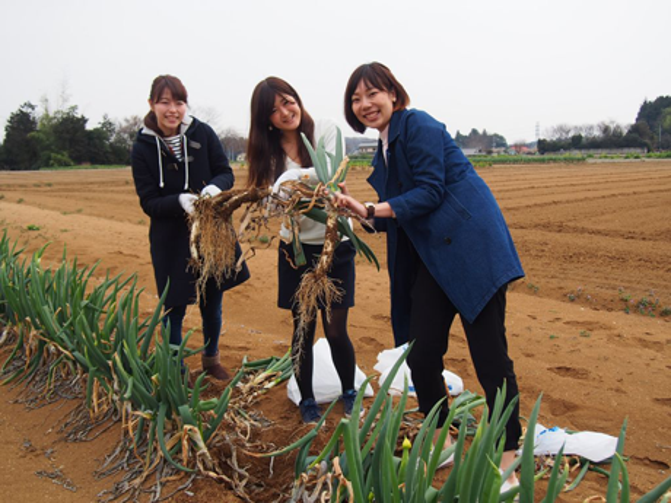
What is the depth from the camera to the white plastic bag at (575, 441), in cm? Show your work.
Opposite edges: (534, 439), (615, 451)
Actual size parallel to the image plane ~ 31.9 cm
Apparent size = sqrt((615 - 534)**2 + (451 - 439)**2) = 82 px
Focal length ~ 560 px
Depth = focal length * actual size / apparent size = 560 * 31.9 / 82 = 217.9 cm
